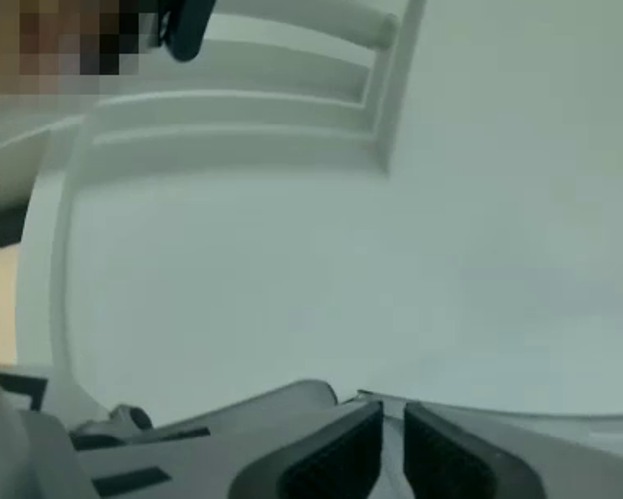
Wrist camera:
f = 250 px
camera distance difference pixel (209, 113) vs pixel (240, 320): 23.2 cm
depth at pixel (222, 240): 59.9 cm
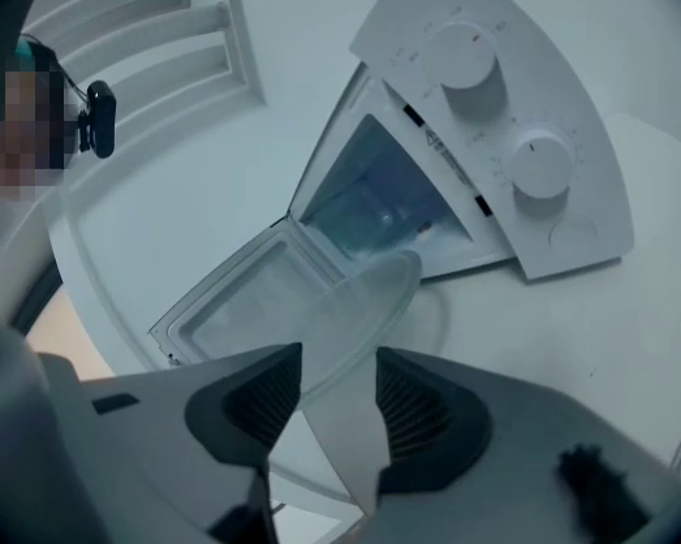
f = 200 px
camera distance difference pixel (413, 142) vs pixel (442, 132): 4.4 cm
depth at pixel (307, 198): 31.3 cm
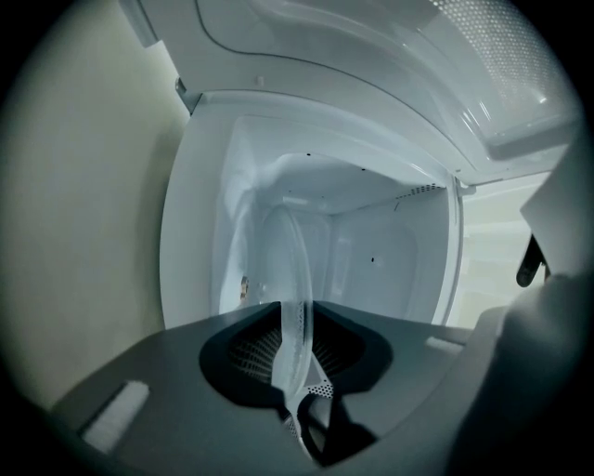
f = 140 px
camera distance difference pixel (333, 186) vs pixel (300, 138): 11.3 cm
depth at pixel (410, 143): 6.3 cm
